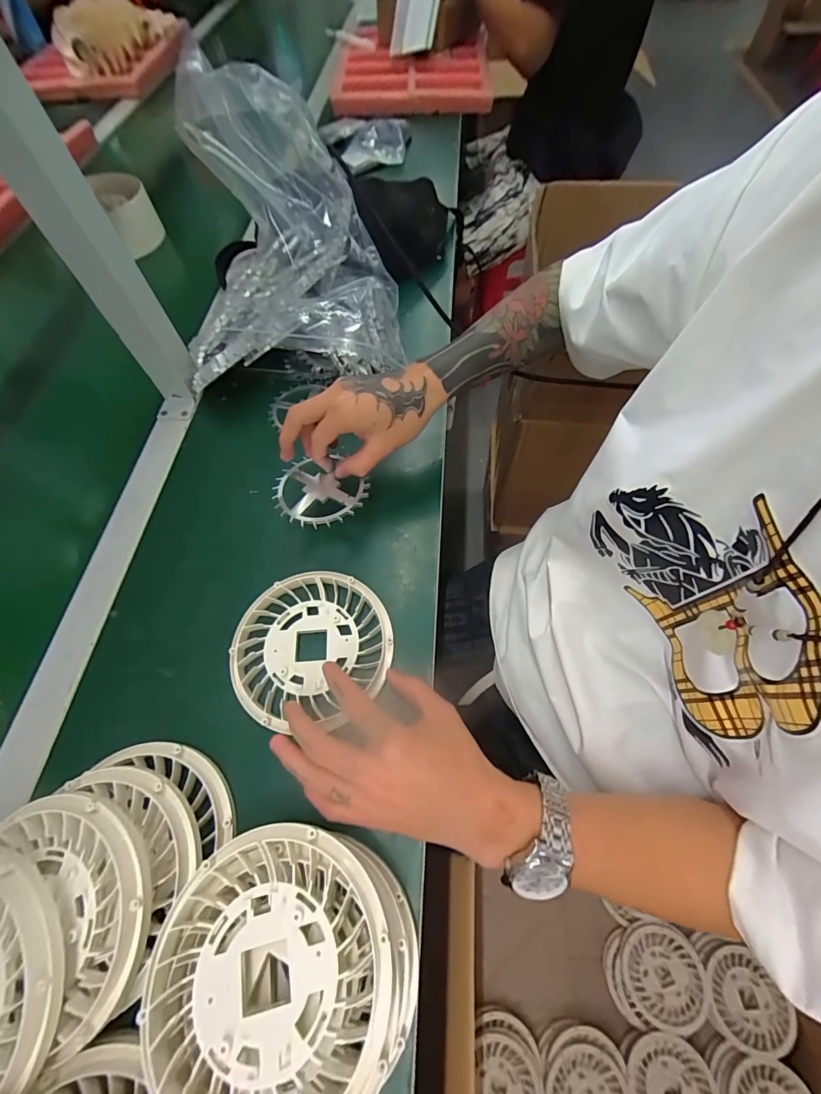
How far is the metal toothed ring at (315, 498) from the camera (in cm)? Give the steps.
Edges: (273, 494), (368, 493)
Actual size ≈ 8.8 cm
Size in the image = √((368 − 273)² + (494 − 493)²) = 95 px
Focal length ≈ 410 px
Depth = focal length × actual size ÷ size in the image = 410 × 8.8 ÷ 95 = 38.0 cm
